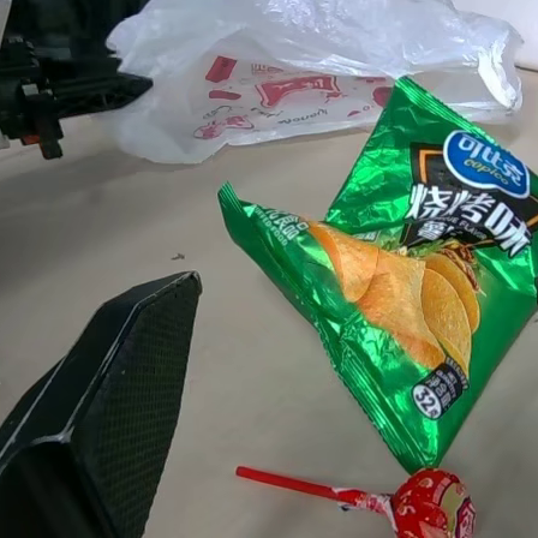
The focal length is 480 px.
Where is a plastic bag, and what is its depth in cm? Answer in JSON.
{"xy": [251, 63], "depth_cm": 38.7}
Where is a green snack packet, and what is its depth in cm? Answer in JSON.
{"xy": [412, 280], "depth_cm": 19.2}
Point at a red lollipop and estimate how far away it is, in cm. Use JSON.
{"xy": [430, 507], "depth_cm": 14.3}
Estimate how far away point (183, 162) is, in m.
0.398
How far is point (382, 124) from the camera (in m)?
0.274
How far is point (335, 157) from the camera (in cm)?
38.5
